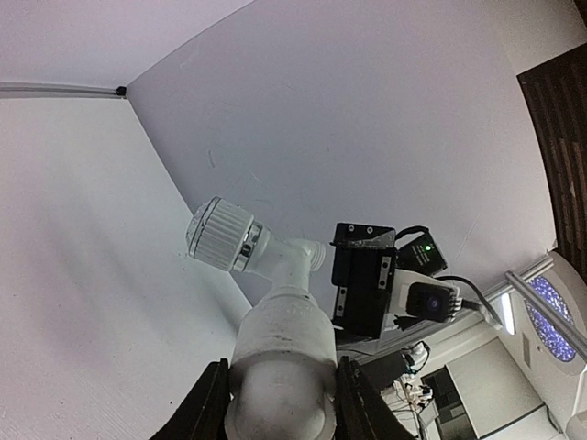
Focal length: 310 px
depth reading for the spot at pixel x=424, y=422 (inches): 83
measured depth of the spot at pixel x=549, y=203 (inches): 29
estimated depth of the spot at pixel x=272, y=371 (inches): 3
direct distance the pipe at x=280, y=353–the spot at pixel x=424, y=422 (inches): 116
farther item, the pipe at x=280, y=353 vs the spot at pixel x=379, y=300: spot at pixel x=379, y=300
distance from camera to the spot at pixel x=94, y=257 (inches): 17
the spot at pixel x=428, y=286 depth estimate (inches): 11
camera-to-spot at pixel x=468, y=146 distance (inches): 28
